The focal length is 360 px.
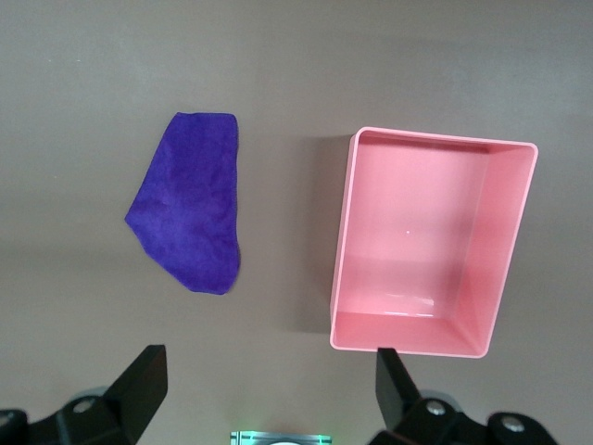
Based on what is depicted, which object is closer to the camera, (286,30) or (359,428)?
(286,30)

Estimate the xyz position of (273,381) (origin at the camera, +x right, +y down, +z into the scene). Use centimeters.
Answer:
(-4.6, 29.0, 65.8)

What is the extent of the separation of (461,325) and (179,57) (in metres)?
0.613

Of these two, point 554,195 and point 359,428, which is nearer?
point 554,195

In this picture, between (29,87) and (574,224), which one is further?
(574,224)

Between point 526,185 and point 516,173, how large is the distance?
0.029 m

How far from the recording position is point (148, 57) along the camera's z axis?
0.517 metres

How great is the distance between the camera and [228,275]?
60.2 cm

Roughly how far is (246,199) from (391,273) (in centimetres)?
27.0

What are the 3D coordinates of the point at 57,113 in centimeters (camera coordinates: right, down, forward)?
(-36.3, -16.6, 53.4)

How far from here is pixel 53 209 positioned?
1.874 ft

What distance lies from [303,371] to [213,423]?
20.7 cm

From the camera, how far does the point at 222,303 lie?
0.617 meters

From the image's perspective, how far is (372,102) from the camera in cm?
53.6

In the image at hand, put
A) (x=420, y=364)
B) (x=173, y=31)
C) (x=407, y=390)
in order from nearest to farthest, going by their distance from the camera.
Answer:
(x=407, y=390), (x=173, y=31), (x=420, y=364)

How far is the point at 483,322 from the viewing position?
0.540 m

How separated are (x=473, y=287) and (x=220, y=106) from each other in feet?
1.598

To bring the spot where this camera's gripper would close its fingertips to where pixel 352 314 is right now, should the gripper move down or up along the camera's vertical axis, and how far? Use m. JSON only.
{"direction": "down", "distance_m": 0.096}

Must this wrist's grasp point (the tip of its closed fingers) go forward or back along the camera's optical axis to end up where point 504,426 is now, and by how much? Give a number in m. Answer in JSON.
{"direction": "back", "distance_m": 0.070}

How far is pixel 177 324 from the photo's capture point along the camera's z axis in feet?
2.056

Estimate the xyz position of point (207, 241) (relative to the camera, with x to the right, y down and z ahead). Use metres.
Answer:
(-0.149, 0.029, 0.584)

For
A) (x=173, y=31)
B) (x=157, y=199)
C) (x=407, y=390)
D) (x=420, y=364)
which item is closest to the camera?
(x=407, y=390)

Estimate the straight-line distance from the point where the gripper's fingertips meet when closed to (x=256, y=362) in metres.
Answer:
0.524

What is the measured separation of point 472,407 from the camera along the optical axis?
2.227 feet

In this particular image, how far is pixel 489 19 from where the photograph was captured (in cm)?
50.9

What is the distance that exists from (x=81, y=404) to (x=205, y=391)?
2.047 feet

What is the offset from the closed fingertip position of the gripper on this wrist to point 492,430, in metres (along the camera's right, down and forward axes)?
(0.063, -0.005, -0.069)
